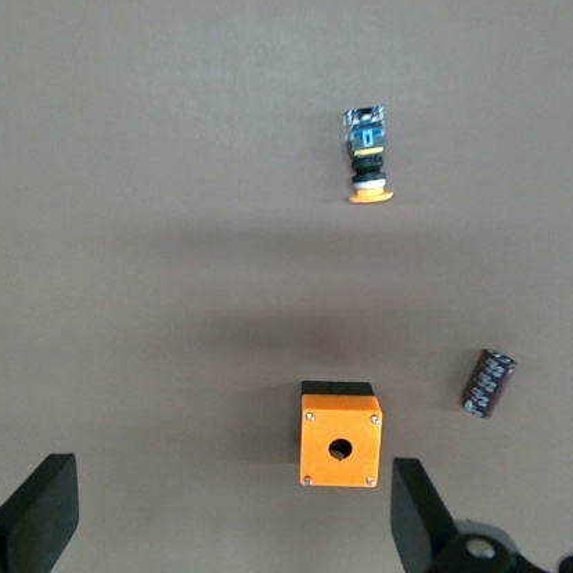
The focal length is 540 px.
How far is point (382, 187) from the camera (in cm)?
47.2
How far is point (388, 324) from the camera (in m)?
0.526
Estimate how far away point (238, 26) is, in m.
0.465
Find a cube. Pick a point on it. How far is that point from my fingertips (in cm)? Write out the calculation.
Where the fingertips would meet: pixel (239, 471), depth ≈ 16.4 cm
Cube: pixel (338, 435), depth ≈ 48.7 cm
Ahead = object depth − fingertip depth = 48.7 − 16.4 = 32.3 cm
Right of the fingertips ≈ 6.9 cm
Down from the fingertips ≈ 8.5 cm
Total distance = √(ahead² + right² + down²) = √(32.3² + 6.9² + 8.5²) = 34.1 cm
